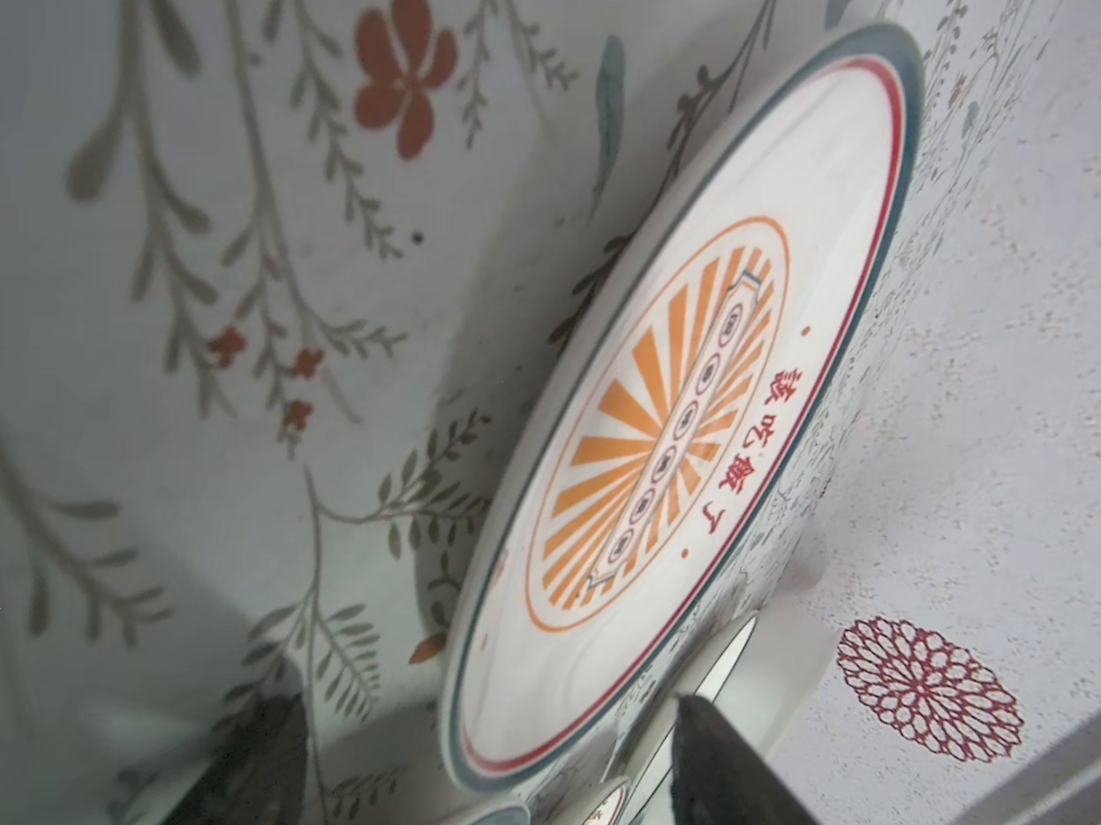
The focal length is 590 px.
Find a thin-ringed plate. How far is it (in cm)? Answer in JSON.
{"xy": [709, 345], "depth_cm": 13.5}
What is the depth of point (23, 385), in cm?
5.0
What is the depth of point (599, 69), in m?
0.081
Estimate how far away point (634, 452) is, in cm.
12.9
